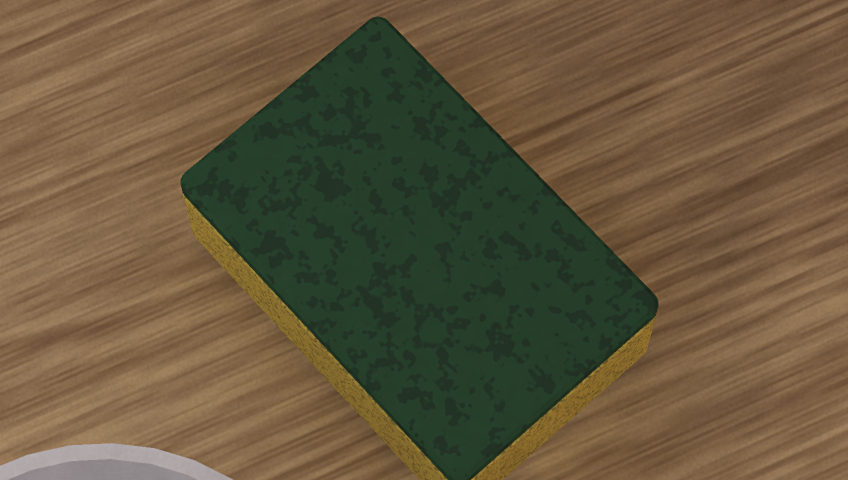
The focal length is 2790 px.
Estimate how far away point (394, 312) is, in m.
0.59
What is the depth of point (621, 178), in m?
0.64
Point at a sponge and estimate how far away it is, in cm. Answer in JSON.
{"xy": [418, 260], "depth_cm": 59.7}
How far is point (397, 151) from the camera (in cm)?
60.5
